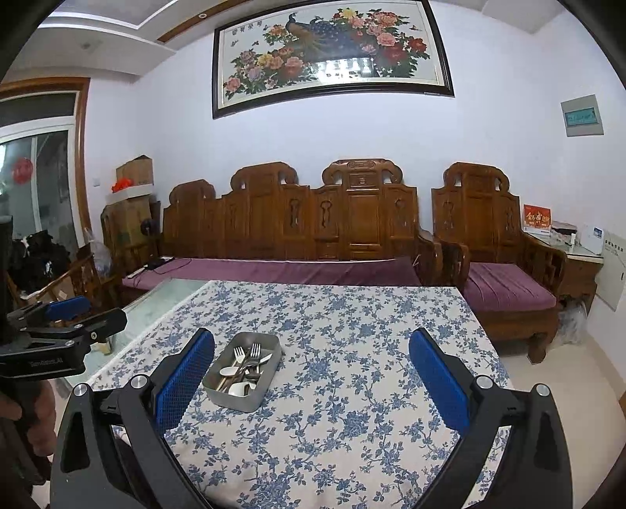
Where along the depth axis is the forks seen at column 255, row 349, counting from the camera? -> 0.58 meters
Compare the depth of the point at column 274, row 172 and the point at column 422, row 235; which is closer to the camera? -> the point at column 422, row 235
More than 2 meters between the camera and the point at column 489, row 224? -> nope
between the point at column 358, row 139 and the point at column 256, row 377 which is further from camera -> the point at column 358, row 139
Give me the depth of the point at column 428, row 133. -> 1.28 meters
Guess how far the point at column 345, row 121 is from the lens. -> 1.40 meters
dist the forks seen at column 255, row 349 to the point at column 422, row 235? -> 0.99 meters
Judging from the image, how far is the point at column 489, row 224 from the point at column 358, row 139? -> 1.05 meters
